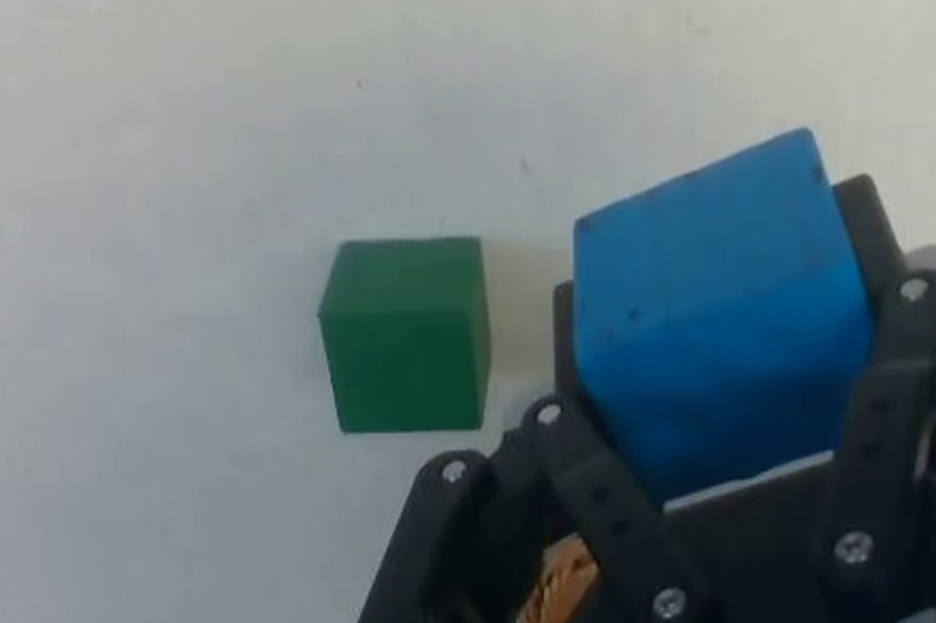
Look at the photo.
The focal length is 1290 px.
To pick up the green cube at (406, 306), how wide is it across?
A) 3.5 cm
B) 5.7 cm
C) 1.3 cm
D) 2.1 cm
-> B
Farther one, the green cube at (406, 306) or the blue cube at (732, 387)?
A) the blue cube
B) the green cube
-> B
